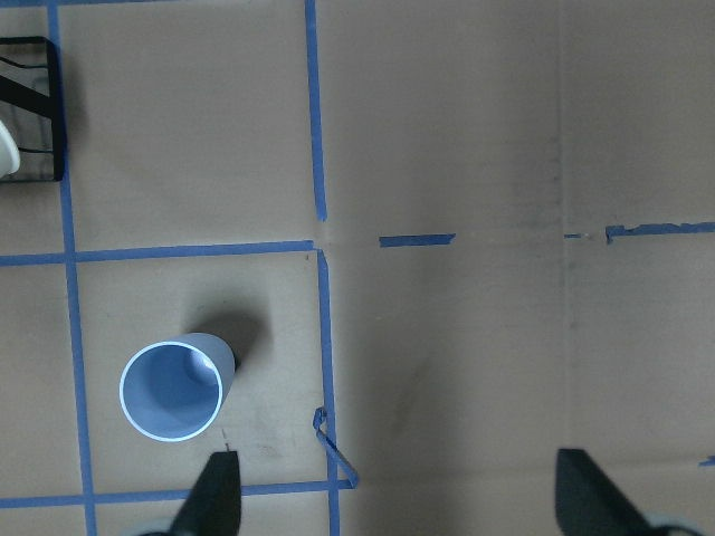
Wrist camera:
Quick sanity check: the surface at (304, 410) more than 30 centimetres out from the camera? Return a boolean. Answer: True
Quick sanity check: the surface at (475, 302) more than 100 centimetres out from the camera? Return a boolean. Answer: False
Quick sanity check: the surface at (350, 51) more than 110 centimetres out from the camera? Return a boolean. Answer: False
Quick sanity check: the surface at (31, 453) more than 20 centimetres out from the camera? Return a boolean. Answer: True
